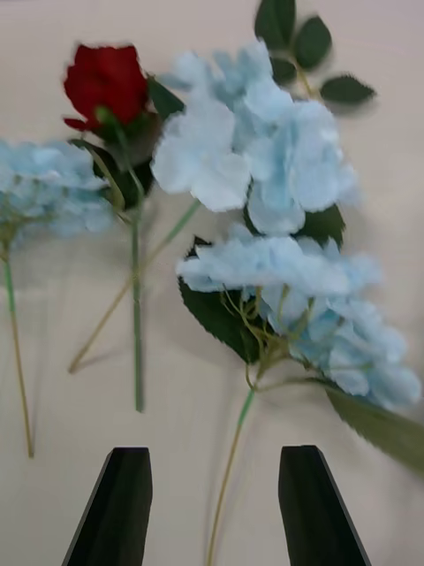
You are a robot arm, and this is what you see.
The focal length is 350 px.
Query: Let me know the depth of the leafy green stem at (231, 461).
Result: About 272 mm from the camera.
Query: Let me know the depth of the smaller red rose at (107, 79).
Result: About 273 mm from the camera.
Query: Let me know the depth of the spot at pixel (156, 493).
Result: About 289 mm from the camera.
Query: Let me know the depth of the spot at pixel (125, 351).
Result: About 311 mm from the camera.
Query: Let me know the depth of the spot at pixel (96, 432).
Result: About 307 mm from the camera.
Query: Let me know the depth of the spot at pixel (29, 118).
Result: About 371 mm from the camera.
